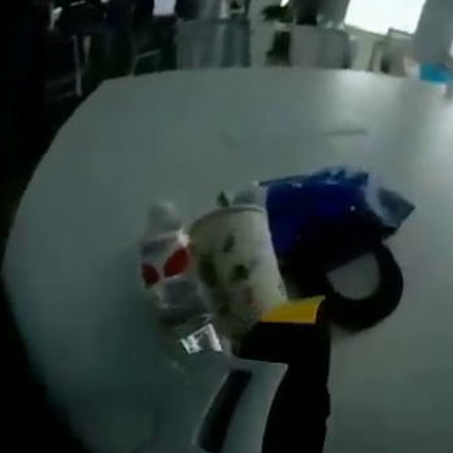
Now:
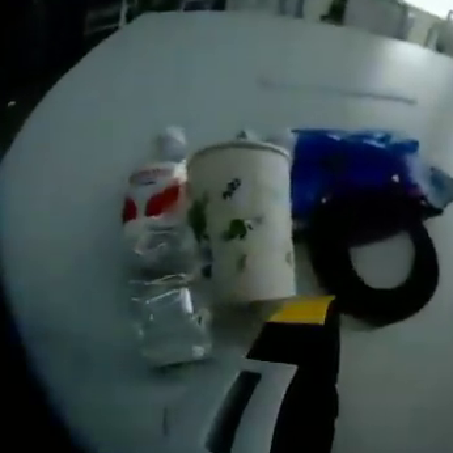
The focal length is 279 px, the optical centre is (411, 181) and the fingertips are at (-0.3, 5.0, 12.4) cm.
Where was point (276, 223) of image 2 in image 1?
[267, 263]
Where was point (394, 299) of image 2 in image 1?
[368, 308]
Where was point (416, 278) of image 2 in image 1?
[384, 287]
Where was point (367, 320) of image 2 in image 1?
[348, 327]
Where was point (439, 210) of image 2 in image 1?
[394, 228]
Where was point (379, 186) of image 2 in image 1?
[340, 217]
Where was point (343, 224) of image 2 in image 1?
[317, 254]
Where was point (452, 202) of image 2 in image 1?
[405, 219]
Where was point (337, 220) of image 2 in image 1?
[312, 252]
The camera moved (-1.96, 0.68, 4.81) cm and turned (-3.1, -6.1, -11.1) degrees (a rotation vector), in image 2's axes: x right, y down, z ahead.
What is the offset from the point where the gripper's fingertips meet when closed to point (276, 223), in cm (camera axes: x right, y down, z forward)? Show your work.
Same point in image 1: (267, 263)
Lens distortion: too large to triangulate
Estimated depth: about 13.1 cm
Right of the camera: about -7.0 cm
Down from the camera: about 2.1 cm
From the fingertips = (right, down, depth) - fingertips = (-7.0, 2.1, 13.1) - (-0.3, 5.0, 12.4) = (-6.7, -2.9, 0.7) cm
Between the fingers? no
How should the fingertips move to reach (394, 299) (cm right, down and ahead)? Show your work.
Same point in image 1: (368, 308)
Lens distortion: too large to triangulate
Estimated depth: about 18.4 cm
Right of the camera: about -1.2 cm
Down from the camera: about 8.3 cm
From the fingertips = (right, down, depth) - fingertips = (-1.2, 8.3, 18.4) - (-0.3, 5.0, 12.4) = (-0.9, 3.3, 6.0) cm
Between the fingers? no
